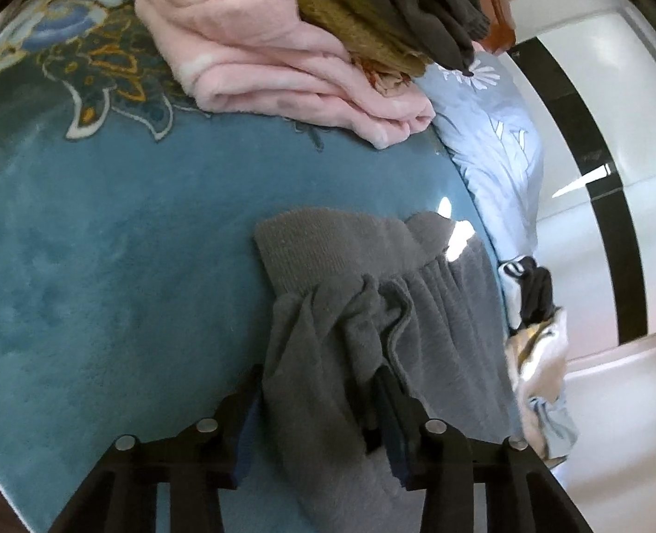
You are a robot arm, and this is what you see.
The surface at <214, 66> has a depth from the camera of 4.7 inches.
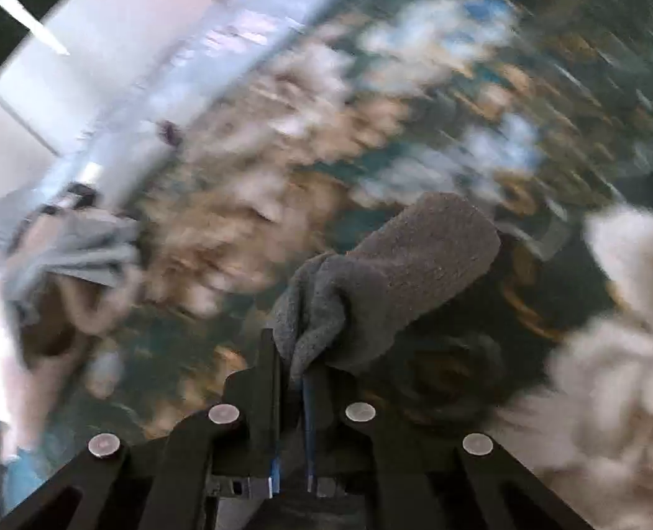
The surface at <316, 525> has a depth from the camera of 6.2 inches.
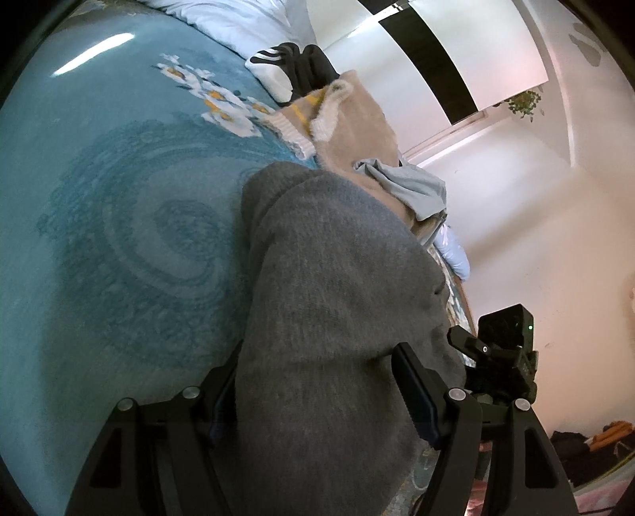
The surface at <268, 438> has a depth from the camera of 2.5 inches.
